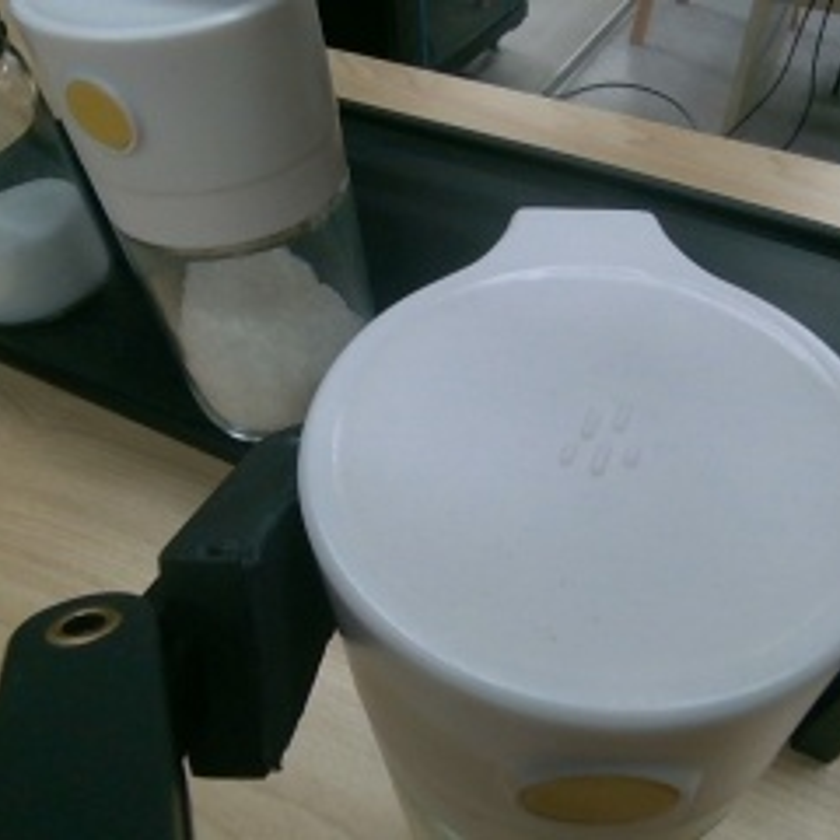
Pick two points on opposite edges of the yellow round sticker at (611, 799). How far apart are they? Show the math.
True span ≈ 1.5 cm
Edge pixels: (519, 799), (677, 799)
Apparent span = 677 − 519 = 158 px
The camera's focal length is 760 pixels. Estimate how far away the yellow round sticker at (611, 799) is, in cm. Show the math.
Depth = focal length × true span ÷ apparent span = 760 × 1.5 ÷ 158 = 7.2 cm
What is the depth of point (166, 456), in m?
0.25
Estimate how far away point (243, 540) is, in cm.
6.9
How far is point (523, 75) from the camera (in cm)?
181.6
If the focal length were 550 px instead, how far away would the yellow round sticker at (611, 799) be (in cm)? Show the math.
Depth = focal length × true span ÷ apparent span = 550 × 1.5 ÷ 158 = 5.2 cm
